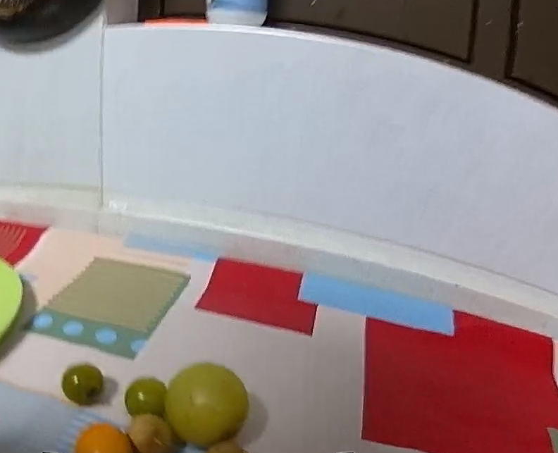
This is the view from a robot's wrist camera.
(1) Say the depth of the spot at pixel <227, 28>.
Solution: The spot at pixel <227, 28> appears at a camera distance of 15.3 inches.
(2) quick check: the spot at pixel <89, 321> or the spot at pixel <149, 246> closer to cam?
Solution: In this photo, of the spot at pixel <89, 321> and the spot at pixel <149, 246>, the one closer to the camera is the spot at pixel <89, 321>.
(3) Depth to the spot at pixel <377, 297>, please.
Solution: The spot at pixel <377, 297> sits 16.5 inches from the camera.
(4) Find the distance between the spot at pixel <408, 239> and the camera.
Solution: Along the camera's viewing axis, the spot at pixel <408, 239> is 17.0 inches out.
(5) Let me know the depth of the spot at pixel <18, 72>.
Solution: Along the camera's viewing axis, the spot at pixel <18, 72> is 16.6 inches out.
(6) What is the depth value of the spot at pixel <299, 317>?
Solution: The spot at pixel <299, 317> appears at a camera distance of 15.1 inches.
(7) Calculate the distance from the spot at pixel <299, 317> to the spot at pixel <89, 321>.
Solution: The distance from the spot at pixel <299, 317> to the spot at pixel <89, 321> is 7.2 inches.
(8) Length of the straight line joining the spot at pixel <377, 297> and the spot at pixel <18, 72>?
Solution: In the real scene, the spot at pixel <377, 297> and the spot at pixel <18, 72> are separated by 18.3 inches, point to point.
